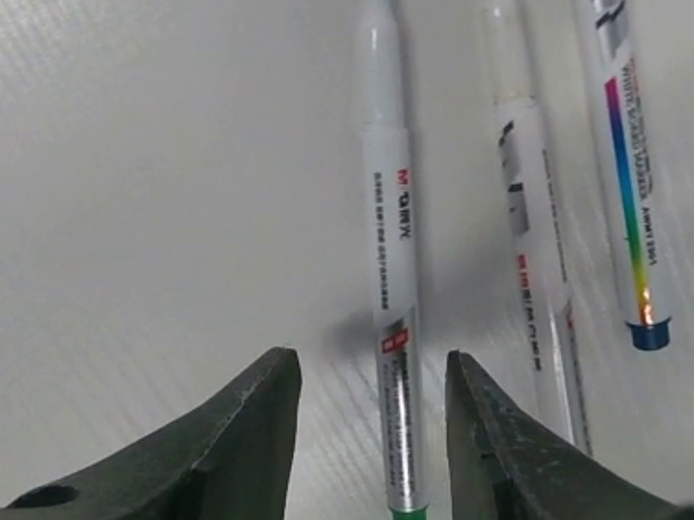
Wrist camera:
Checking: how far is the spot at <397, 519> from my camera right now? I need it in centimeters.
18 centimeters

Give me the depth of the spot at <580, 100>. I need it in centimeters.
15 centimeters

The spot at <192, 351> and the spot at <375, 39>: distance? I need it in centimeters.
8 centimeters

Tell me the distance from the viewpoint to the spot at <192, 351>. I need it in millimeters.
172 millimeters

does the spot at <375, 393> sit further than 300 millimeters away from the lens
nope

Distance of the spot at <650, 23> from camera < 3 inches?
nope

